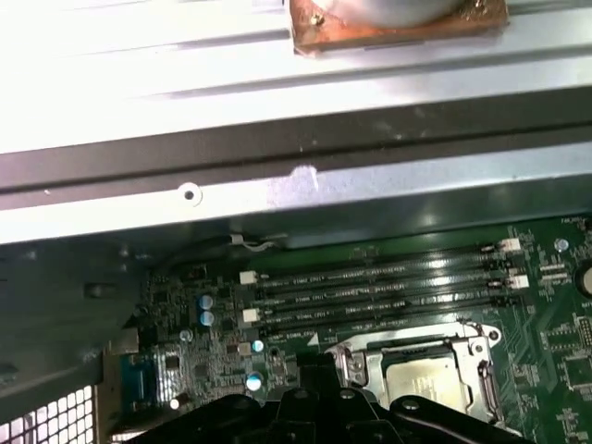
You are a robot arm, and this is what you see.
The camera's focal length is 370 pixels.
Q1. What's the depth of point 228,315 in this frame?
A1. 21.4 centimetres

Q2. Depth to point 409,309, please.
A2. 21.2 centimetres

Q3. How far does the camera sit from point 337,38?
A3. 25.9 centimetres

Q4. Taking depth into account, what's the distance between point 409,309 and point 521,243?
A4. 8.0 centimetres

Q5. Could you estimate how far point 74,289 is from the camera?
A5. 12.4 centimetres

